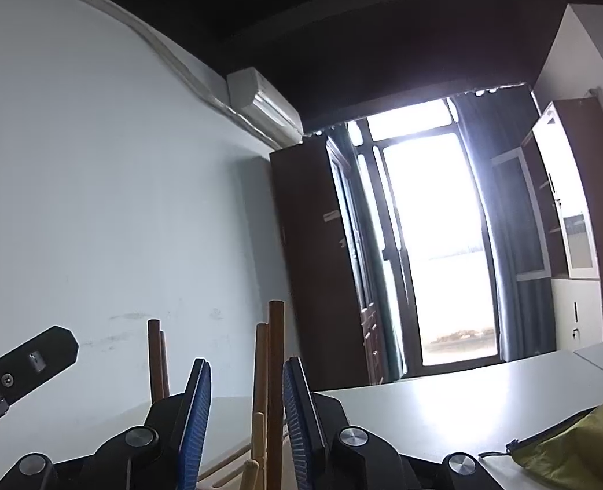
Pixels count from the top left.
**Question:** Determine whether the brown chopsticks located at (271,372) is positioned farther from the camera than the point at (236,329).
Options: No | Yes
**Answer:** No

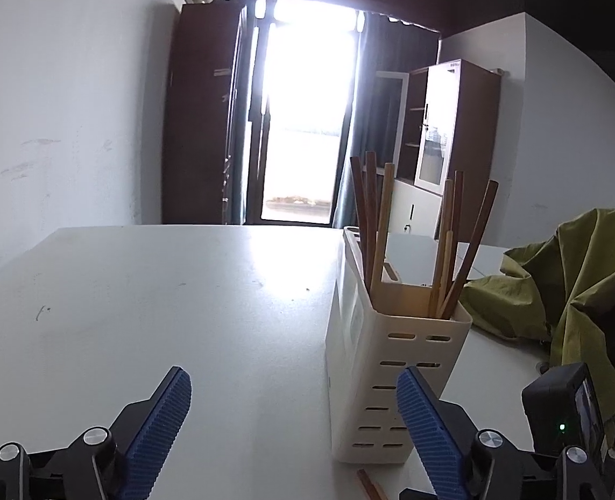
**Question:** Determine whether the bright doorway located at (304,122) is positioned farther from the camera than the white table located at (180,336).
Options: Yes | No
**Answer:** Yes

